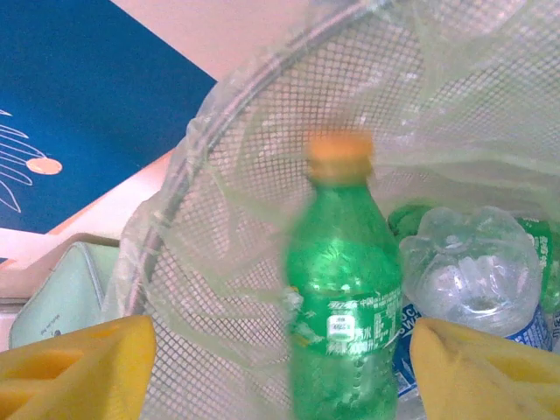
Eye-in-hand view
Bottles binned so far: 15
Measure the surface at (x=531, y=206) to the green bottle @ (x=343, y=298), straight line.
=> 161 mm or so.
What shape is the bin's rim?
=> Round
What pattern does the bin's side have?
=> The bin's side has a fine mesh pattern of small holes.
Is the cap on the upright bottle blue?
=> No, the cap on the upright bottle is orange.
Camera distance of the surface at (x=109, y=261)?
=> I'd say 562 mm.
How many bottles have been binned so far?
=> 15 bottles
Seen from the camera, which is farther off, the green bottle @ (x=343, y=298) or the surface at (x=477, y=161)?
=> Farther: the surface at (x=477, y=161)
